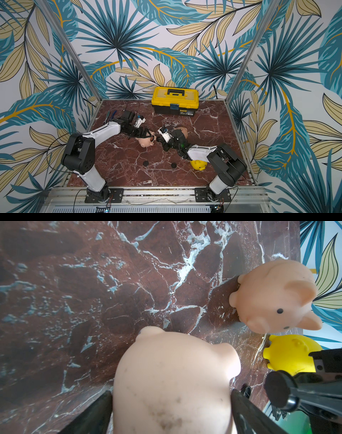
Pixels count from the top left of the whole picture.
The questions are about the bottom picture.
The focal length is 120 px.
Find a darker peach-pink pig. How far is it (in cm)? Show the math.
Position in the image: (274, 298)
Endpoints: (272, 261), (276, 332)
Apparent size = sqrt((276 - 272)^2 + (332 - 261)^2) = 71 px
Actual size: about 10.9 cm
Depth = focal length * actual size / apparent size = 120 * 10.9 / 71 = 18.4 cm
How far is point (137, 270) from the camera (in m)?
0.144
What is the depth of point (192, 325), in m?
0.194
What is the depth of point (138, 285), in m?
0.146
